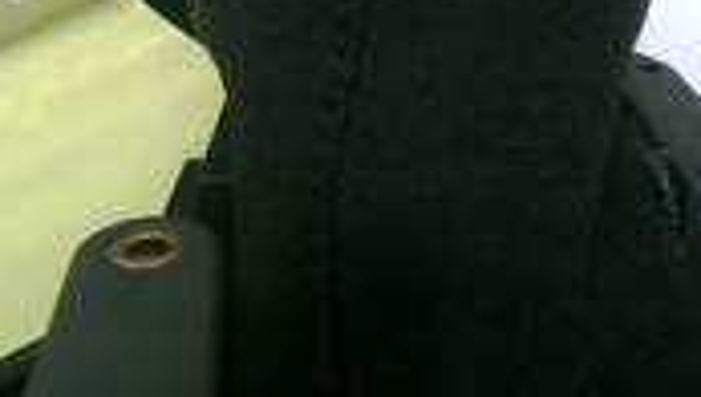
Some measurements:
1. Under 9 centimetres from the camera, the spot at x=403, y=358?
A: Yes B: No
A
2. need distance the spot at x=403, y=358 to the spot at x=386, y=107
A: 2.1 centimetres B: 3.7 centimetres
A
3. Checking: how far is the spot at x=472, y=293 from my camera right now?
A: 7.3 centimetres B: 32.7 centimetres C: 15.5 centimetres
A
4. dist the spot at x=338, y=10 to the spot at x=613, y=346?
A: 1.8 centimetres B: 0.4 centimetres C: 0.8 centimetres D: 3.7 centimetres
D
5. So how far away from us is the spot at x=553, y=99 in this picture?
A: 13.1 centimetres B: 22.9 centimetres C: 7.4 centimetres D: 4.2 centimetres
C
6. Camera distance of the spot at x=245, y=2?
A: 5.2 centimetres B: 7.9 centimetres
B
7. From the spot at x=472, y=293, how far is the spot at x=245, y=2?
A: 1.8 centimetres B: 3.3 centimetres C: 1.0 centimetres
B
